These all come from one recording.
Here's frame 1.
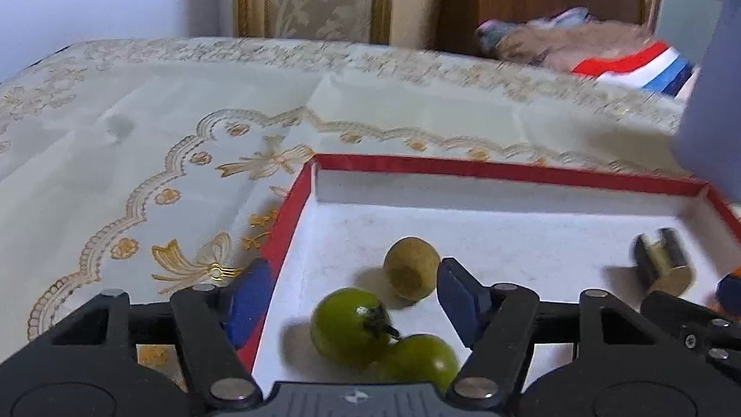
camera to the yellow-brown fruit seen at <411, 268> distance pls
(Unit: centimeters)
roughly 19.4 centimetres
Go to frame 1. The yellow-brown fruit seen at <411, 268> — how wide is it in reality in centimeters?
roughly 2.8 centimetres
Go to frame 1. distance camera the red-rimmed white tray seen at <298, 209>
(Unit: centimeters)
roughly 22.6 centimetres
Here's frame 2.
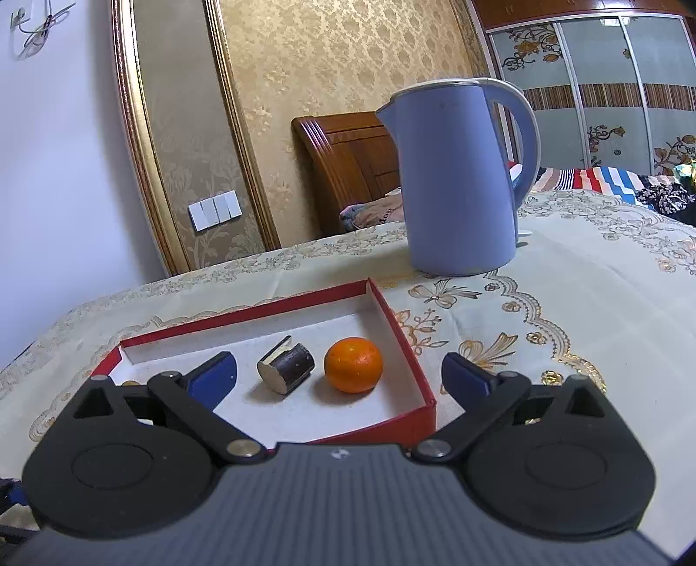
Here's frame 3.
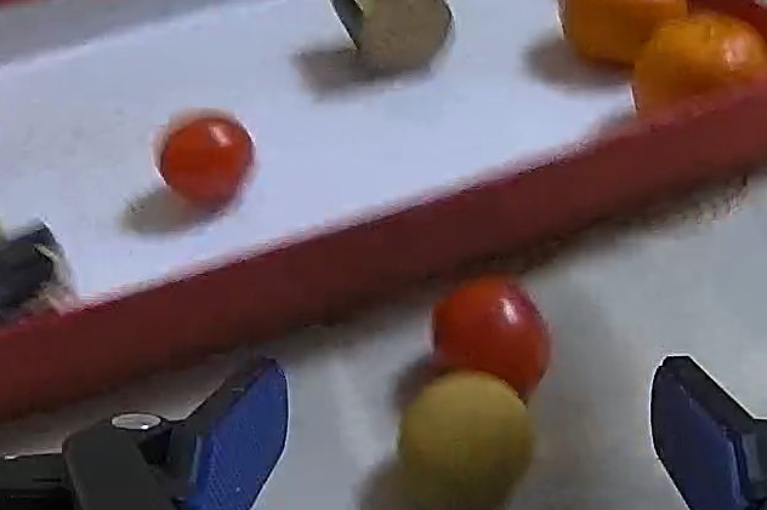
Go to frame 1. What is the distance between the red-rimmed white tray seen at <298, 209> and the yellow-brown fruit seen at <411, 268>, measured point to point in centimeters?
roughly 7.1 centimetres
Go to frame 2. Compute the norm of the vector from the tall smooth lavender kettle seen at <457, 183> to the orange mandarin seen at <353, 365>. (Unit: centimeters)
roughly 24.0 centimetres
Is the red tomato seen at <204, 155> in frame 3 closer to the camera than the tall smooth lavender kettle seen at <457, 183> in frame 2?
yes
